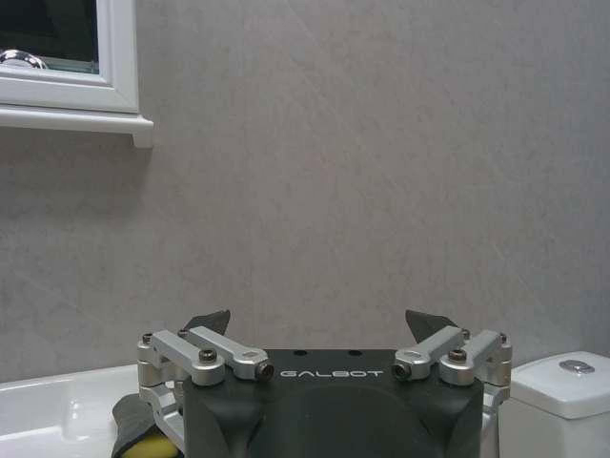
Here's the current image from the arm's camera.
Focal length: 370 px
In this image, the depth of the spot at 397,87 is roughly 81.8 cm.
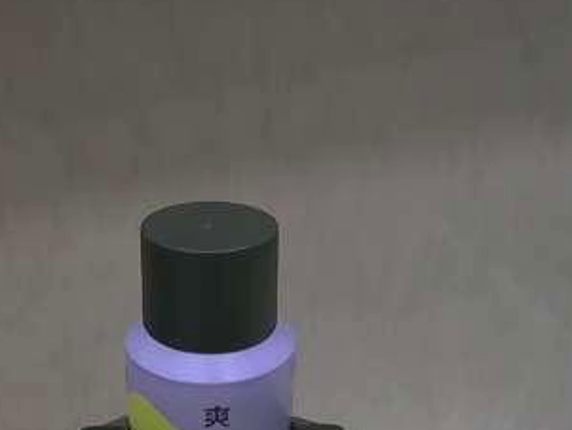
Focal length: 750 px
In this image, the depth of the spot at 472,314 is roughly 49.8 cm.
